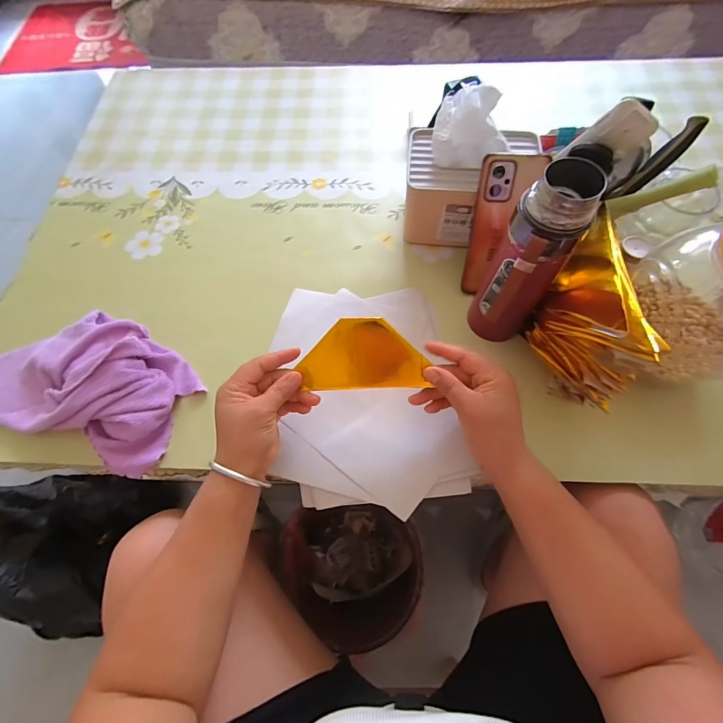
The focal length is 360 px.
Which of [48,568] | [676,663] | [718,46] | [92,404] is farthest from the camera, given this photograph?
[718,46]

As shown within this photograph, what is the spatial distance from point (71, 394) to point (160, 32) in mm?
1156

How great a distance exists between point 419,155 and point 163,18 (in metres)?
1.052

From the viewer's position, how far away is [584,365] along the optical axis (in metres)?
0.381

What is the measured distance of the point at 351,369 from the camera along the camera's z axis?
38.7 centimetres

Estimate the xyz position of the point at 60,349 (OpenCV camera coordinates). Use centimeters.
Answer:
(-37.0, -1.5, 44.2)

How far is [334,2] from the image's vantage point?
95.0cm

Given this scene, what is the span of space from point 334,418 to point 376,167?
0.425 m

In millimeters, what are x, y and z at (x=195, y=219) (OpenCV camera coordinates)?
(-260, -223, 567)

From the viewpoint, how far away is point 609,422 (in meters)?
0.428

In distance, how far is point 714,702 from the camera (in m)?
0.246

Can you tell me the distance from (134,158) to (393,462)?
0.669 m

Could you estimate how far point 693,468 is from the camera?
42.2 centimetres

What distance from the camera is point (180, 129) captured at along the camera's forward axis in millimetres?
644

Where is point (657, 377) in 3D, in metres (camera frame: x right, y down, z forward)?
(0.325, 0.017, 0.396)

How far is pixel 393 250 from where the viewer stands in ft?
1.721

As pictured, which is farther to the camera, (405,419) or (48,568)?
(48,568)

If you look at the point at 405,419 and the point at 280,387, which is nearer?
the point at 280,387

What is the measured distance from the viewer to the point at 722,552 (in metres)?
0.713

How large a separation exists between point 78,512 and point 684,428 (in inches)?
37.51

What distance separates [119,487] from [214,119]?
728mm

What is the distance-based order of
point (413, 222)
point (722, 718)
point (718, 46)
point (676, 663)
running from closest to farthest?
point (722, 718) < point (676, 663) < point (413, 222) < point (718, 46)
